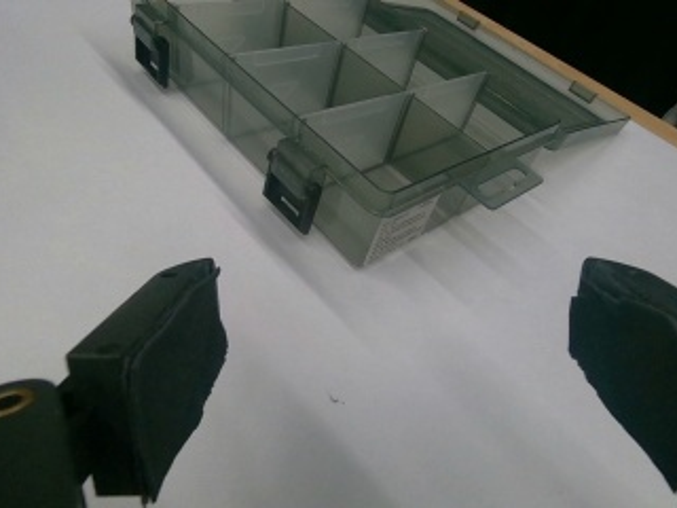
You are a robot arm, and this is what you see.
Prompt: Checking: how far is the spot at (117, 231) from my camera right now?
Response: Approx. 17.3cm.

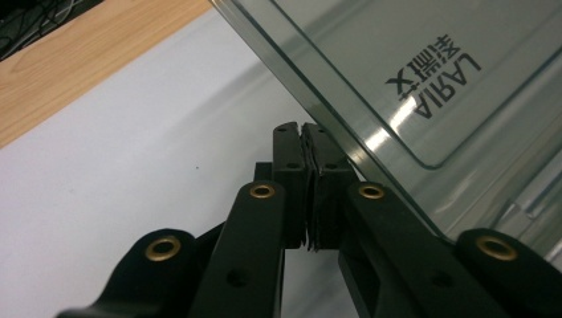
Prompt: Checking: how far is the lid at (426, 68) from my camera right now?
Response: Approx. 11.1cm.

